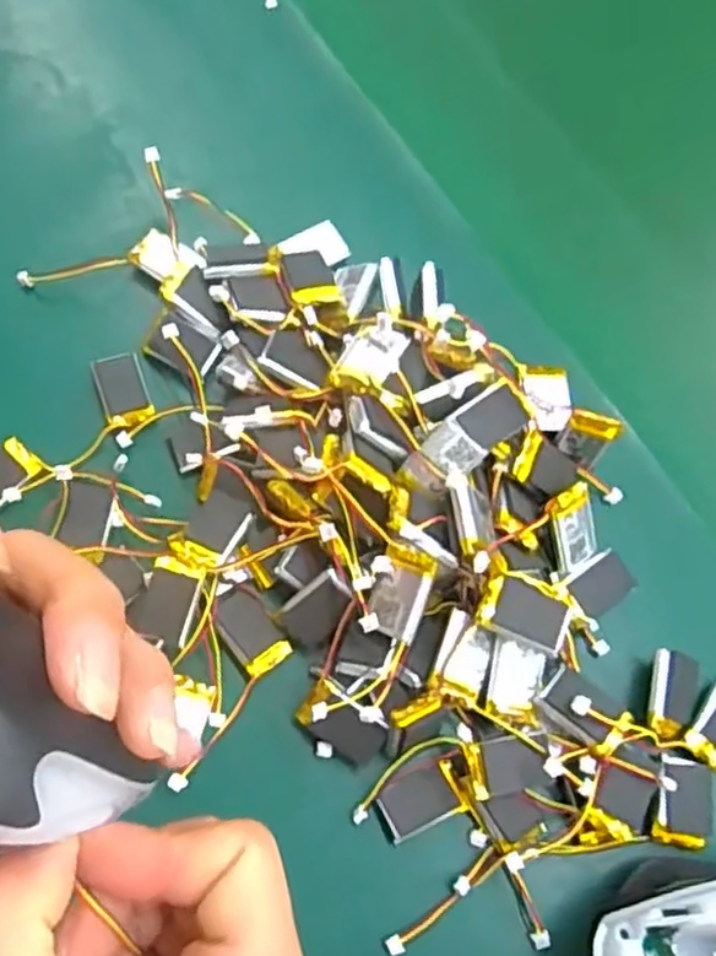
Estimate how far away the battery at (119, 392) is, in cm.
35.0
